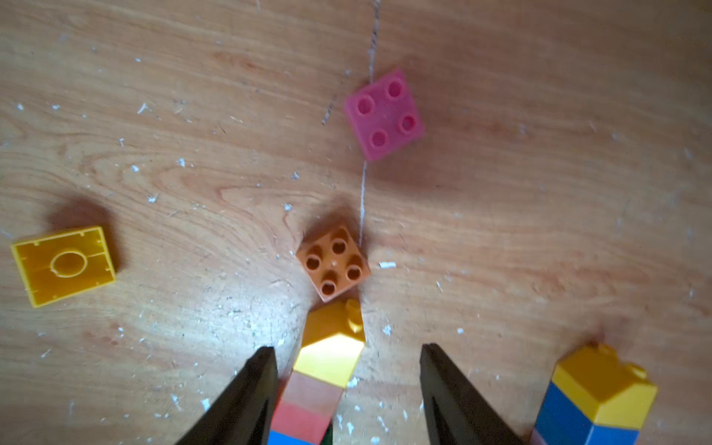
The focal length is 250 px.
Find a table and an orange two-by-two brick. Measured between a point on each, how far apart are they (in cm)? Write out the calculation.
Table: at (154, 115), depth ≈ 14.0 cm
Orange two-by-two brick: at (332, 264), depth ≈ 13.9 cm
Offset in the image plane ≈ 12.7 cm
Depth offset = 14.0 − 13.9 = 0.1 cm
Distance = √(offset in the image plane² + depth offset²) = √(12.7² + 0.1²) = 12.7 cm
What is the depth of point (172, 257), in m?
0.156
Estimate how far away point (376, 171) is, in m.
0.150
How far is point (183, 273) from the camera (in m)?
0.158
